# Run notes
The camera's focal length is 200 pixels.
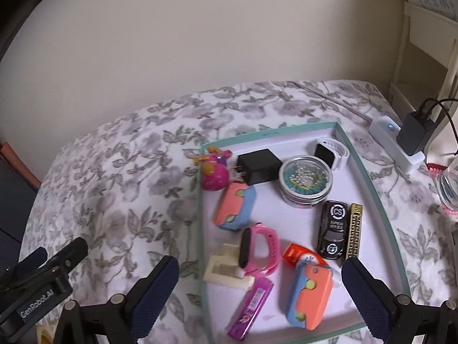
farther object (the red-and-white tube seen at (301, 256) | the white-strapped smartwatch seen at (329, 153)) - the white-strapped smartwatch
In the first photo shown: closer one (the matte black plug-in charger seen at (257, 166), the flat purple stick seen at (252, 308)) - the flat purple stick
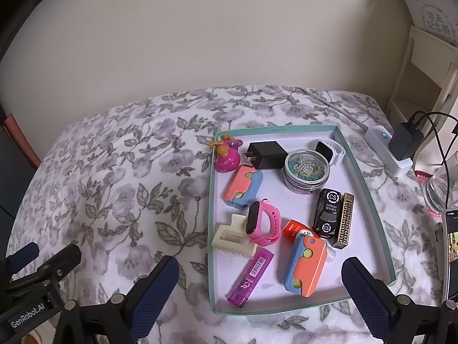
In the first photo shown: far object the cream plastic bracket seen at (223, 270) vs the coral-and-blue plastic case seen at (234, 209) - the coral-and-blue plastic case
